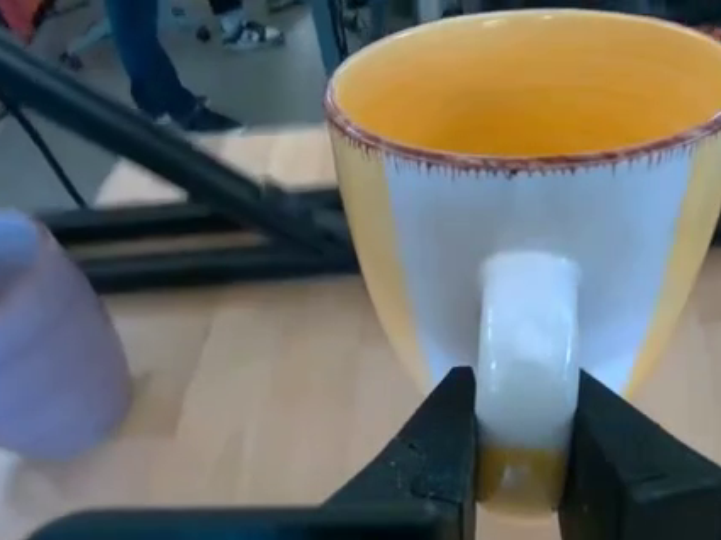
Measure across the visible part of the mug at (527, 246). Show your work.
True size ≈ 7.3 cm
Edge pixels: (341, 189), (686, 296)
Size in the image = sqrt((686 - 341)^2 + (296 - 189)^2) = 361 px
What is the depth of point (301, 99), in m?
2.250
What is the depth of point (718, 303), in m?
0.307
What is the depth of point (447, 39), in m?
0.143
